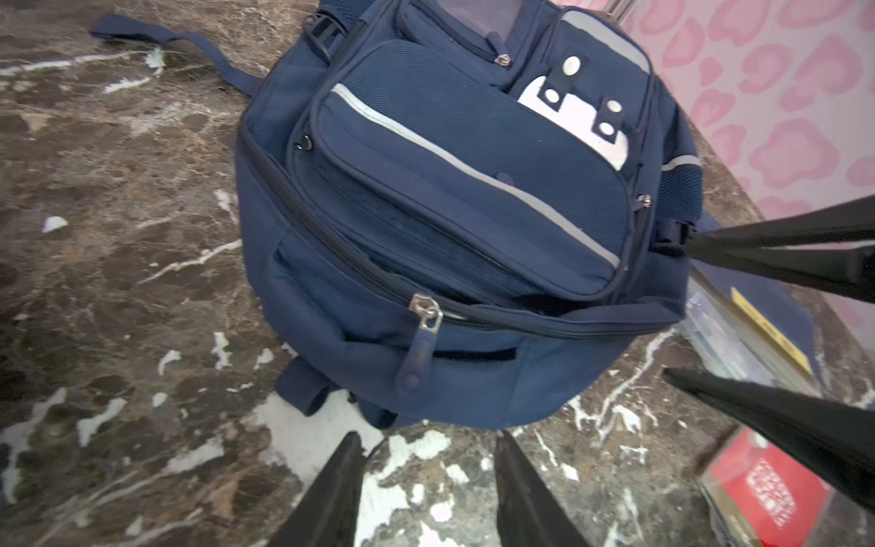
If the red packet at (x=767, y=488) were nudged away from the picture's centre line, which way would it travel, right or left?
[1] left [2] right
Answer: 2
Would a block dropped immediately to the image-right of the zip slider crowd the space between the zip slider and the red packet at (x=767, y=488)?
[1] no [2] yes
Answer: 2
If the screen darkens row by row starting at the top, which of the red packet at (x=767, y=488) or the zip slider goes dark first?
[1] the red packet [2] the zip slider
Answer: 2
